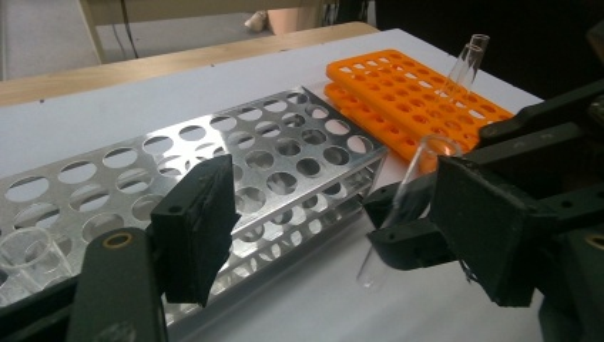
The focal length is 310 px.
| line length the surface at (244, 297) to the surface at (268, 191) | 0.081 metres |
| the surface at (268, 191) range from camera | 0.183 metres |
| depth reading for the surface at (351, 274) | 0.230 metres |
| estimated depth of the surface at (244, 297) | 0.210 metres |
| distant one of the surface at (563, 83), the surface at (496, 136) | The surface at (563, 83) |
